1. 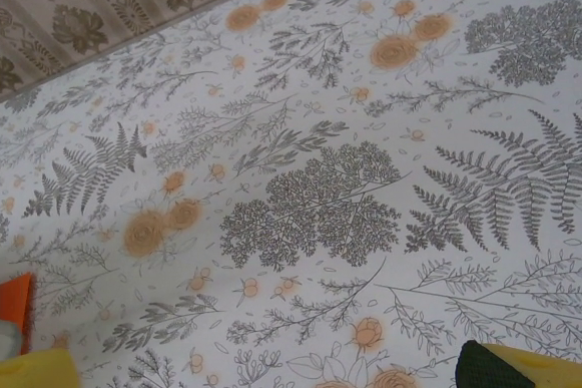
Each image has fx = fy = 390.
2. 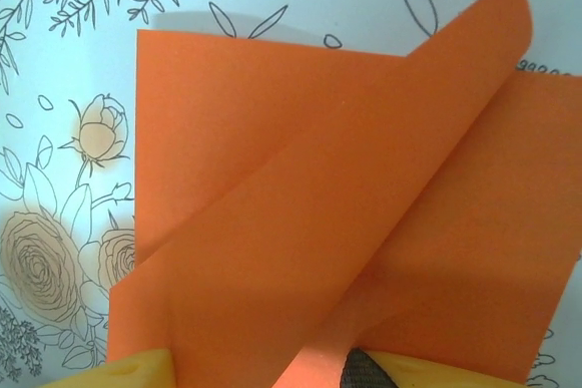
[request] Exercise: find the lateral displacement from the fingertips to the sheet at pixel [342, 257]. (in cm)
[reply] right: 1.4
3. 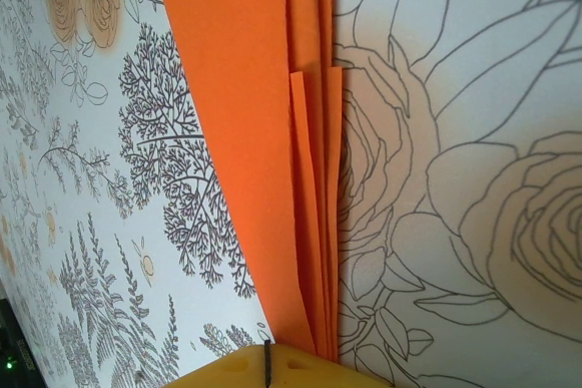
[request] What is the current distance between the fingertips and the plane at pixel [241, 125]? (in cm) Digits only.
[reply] 5.6
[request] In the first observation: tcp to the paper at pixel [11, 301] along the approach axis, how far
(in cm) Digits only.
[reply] 23.5
